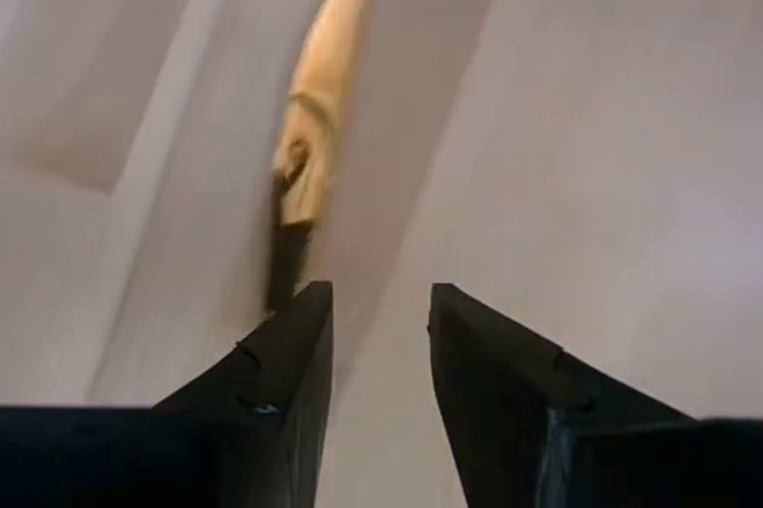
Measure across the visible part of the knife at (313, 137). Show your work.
Physical size ≈ 2.0 cm
Opposite edges: (282, 131), (338, 142)
Apparent size = √((338 − 282)² + (142 − 131)²) = 57 px
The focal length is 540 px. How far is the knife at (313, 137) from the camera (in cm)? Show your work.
Distance = focal length × physical size ÷ apparent size = 540 × 2.0 ÷ 57 = 18.9 cm
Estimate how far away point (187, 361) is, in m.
0.180
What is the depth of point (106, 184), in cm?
17.5
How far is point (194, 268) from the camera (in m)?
0.179
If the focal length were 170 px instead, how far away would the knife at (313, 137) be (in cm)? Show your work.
Distance = focal length × physical size ÷ apparent size = 170 × 2.0 ÷ 57 = 6.0 cm
